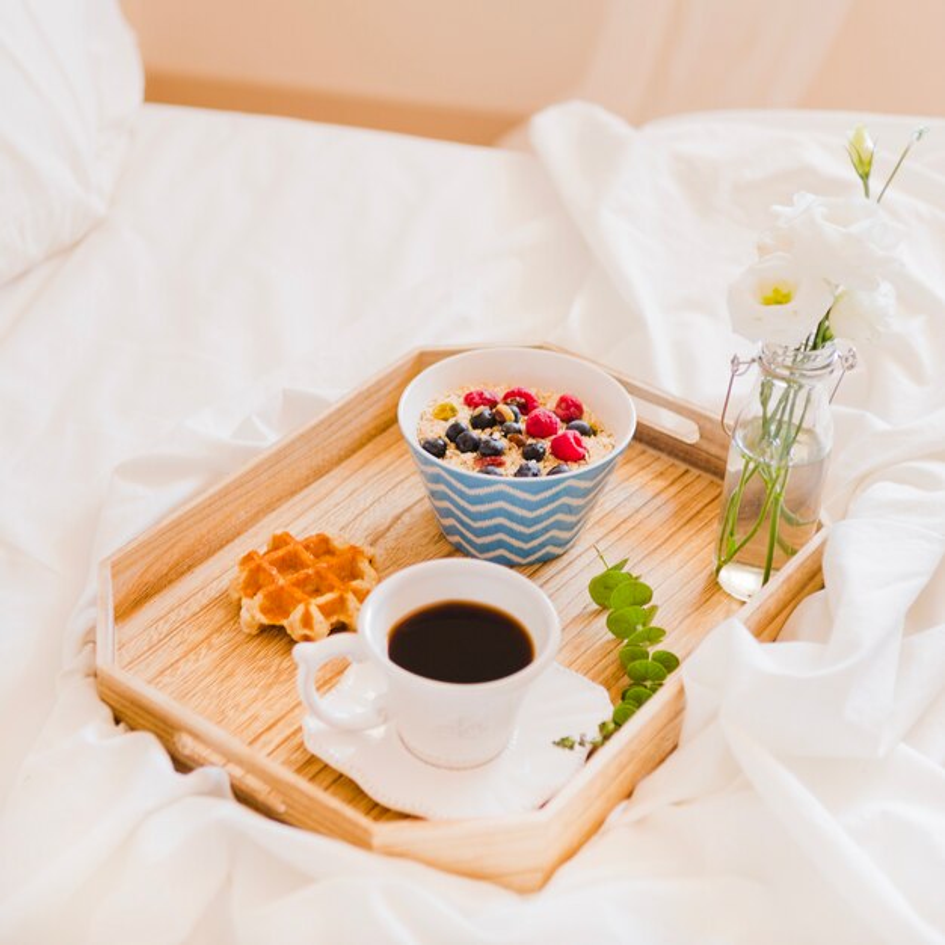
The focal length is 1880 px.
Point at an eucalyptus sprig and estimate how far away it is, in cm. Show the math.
Location: (631, 648)
Opposite edges: (600, 746), (628, 559)
Size in pixels = sqrt((628 - 600)**2 + (746 - 559)**2) = 189 px
Physical size ~ 9.6 cm
Distance from the camera = focal length * physical size / size in pixels = 1880 * 9.6 / 189 = 95.5 cm
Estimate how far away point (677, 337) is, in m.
1.20
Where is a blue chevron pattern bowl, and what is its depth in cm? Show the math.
Location: (503, 498)
Opposite edges: (488, 559), (542, 350)
Size in pixels = sqrt((542 - 488)**2 + (559 - 350)**2) = 216 px
Physical size ~ 11.4 cm
Distance from the camera = focal length * physical size / size in pixels = 1880 * 11.4 / 216 = 99.2 cm
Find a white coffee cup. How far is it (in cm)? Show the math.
Location: (423, 698)
Opposite edges: (308, 710), (556, 619)
Size in pixels = sqrt((556 - 308)**2 + (710 - 619)**2) = 264 px
Physical size ~ 12.0 cm
Distance from the camera = focal length * physical size / size in pixels = 1880 * 12.0 / 264 = 85.5 cm
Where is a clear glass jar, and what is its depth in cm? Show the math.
Location: (776, 467)
Opposite edges: (743, 600), (806, 352)
Size in pixels = sqrt((806 - 743)**2 + (600 - 352)**2) = 256 px
Physical size ~ 13.1 cm
Distance from the camera = focal length * physical size / size in pixels = 1880 * 13.1 / 256 = 96.2 cm
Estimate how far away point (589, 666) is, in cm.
95.1
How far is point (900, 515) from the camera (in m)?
0.97
